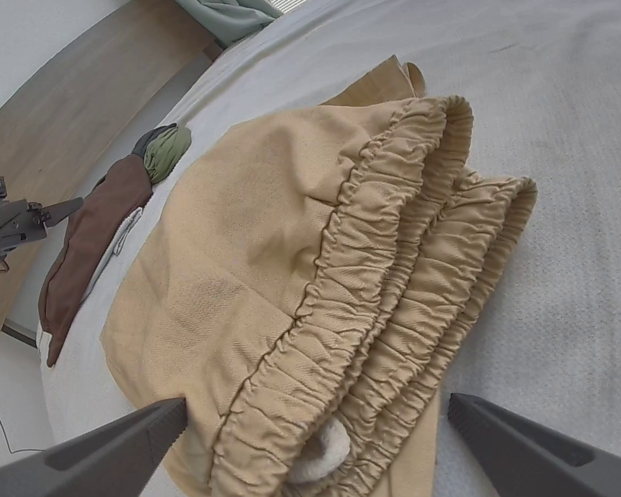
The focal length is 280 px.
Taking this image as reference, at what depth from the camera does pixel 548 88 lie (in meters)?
0.11

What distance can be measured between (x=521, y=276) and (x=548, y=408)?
0.04 metres

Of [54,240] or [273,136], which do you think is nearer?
[273,136]

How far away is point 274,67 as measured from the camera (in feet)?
1.42

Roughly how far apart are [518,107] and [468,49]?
9.0 centimetres

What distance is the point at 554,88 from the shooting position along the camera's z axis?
0.11m

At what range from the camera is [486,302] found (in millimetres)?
83

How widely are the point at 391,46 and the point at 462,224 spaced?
0.808ft

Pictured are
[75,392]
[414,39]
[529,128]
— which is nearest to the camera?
[529,128]

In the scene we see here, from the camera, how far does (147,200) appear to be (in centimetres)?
44.7

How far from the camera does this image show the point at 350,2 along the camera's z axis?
0.47 metres

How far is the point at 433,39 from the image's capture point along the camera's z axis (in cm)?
20.3

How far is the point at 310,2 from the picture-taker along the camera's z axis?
0.86 m

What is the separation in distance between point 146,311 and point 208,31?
150.7 cm

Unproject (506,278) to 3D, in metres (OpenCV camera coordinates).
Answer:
(0.066, 0.010, 0.084)

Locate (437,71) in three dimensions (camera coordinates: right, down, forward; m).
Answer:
(0.089, -0.126, 0.172)

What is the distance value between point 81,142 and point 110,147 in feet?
0.35

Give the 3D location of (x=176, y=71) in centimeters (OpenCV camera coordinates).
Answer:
(-56.5, -74.8, 102.3)

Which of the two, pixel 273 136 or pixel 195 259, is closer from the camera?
pixel 195 259

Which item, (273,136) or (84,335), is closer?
(273,136)

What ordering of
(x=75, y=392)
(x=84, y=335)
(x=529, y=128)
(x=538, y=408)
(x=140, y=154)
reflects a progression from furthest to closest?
(x=140, y=154)
(x=84, y=335)
(x=75, y=392)
(x=529, y=128)
(x=538, y=408)

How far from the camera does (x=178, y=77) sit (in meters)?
1.04
